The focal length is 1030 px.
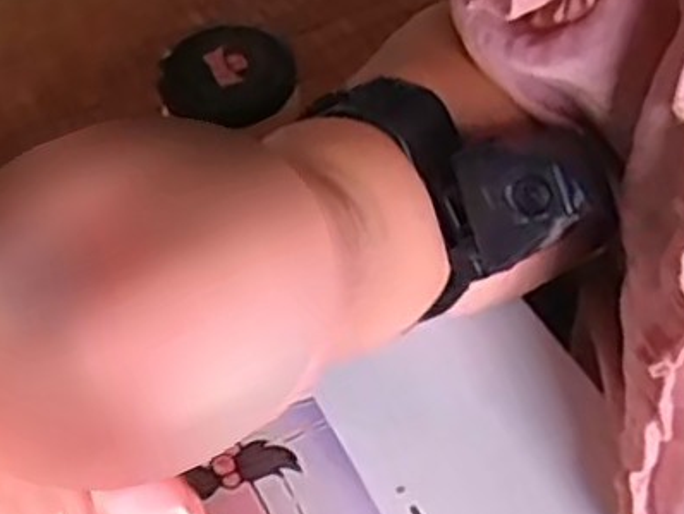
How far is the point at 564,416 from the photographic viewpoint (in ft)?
1.158

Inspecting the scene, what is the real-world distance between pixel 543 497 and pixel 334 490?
6.6 centimetres

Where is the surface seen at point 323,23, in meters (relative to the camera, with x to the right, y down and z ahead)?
(-0.016, -0.204, 0.891)

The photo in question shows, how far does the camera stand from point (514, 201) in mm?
283

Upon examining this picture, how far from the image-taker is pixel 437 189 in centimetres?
31.0

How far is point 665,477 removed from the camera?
286 mm

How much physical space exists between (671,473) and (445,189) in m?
0.097

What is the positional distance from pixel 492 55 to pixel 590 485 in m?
0.139

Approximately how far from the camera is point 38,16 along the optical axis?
0.896m

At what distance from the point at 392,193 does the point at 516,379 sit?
10.1cm

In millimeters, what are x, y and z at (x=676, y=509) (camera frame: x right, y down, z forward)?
(86, 65, 284)

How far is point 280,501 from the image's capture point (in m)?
0.333

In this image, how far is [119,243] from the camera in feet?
0.642

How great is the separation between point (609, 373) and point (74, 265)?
8.86 inches

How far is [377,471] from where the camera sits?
342 mm

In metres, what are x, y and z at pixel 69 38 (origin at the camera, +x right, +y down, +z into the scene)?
(-0.238, -0.191, 0.873)

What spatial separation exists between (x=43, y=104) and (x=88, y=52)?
8.0cm

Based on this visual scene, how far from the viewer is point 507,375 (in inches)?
14.26
